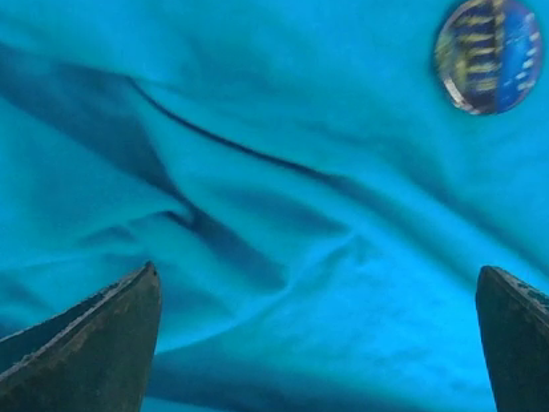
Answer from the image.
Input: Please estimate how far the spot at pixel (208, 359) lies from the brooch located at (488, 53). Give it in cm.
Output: Around 15.6 centimetres.
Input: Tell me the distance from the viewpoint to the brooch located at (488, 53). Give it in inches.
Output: Around 8.1 inches.
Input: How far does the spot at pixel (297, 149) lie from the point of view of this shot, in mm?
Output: Around 202 millimetres.
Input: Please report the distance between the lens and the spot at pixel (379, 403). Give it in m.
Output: Around 0.241 metres.
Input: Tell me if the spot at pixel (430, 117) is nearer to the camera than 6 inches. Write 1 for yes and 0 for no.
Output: 0
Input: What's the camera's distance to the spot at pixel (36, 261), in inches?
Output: Around 7.6 inches.
